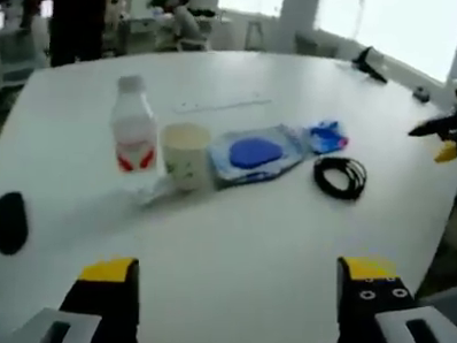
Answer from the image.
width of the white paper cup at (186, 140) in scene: 6.0 cm
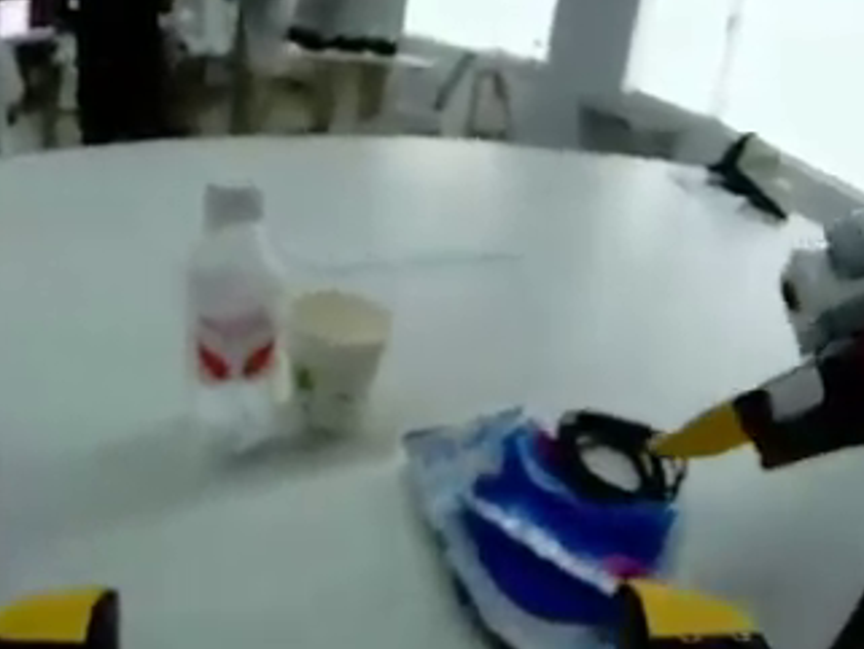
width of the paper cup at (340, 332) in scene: 5.5 cm
